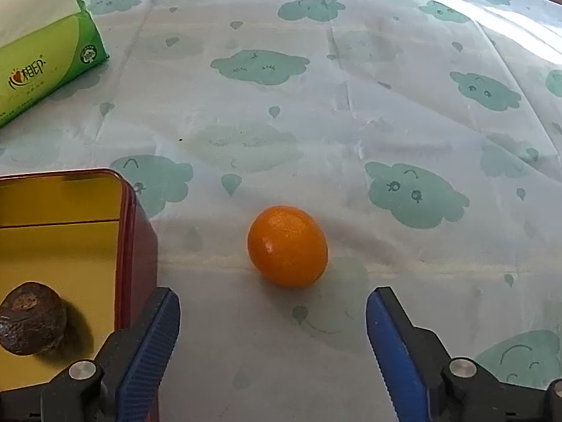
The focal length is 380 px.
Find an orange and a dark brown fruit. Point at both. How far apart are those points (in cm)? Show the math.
Orange: at (288, 246), depth ≈ 16.6 cm
Dark brown fruit: at (29, 319), depth ≈ 13.9 cm
Gap in the image plane ≈ 12.1 cm
Depth gap = 16.6 − 13.9 = 2.7 cm
Distance = √(gap in the image plane² + depth gap²) = √(12.1² + 2.7²) = 12.4 cm
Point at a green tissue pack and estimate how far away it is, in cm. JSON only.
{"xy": [21, 73], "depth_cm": 21.9}
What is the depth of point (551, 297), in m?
0.177
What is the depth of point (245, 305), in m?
0.176
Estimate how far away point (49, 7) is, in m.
0.216
